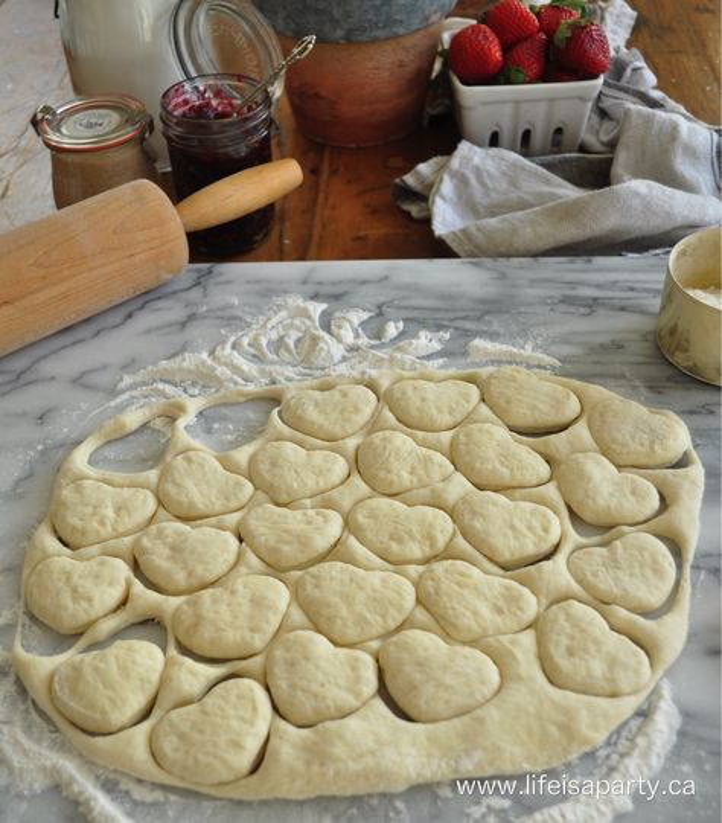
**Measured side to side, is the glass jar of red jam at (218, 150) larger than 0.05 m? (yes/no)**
yes

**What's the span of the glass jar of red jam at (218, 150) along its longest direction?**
0.129 m

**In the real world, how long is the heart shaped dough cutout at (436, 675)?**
0.065 m

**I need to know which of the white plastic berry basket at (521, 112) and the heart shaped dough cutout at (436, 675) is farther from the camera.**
the white plastic berry basket

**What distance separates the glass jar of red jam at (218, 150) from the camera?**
0.985 m

